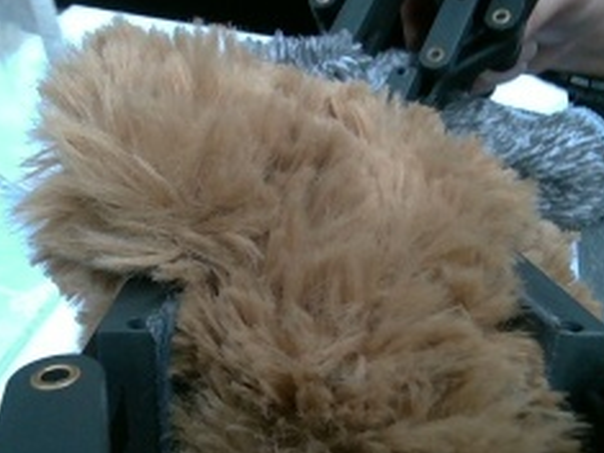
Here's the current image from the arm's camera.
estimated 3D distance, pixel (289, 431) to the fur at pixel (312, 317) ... 15 mm
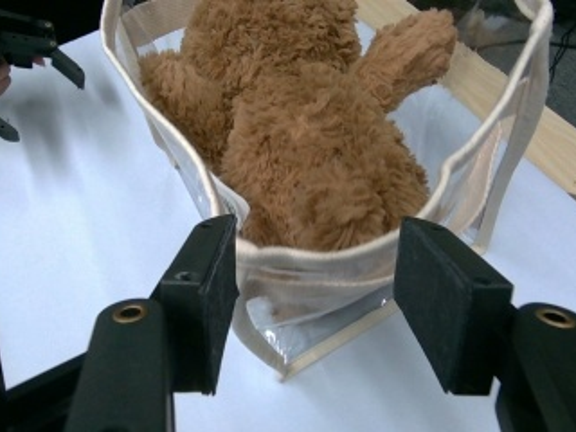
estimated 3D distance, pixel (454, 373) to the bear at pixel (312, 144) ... 144 mm
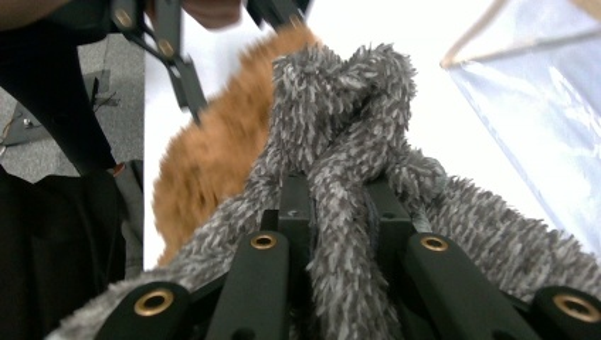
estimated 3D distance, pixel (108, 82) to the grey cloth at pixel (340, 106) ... 1537 mm
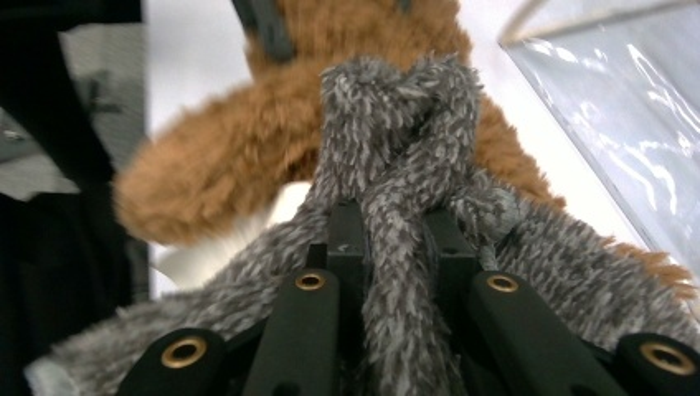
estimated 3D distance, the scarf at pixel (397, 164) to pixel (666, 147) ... 260 mm
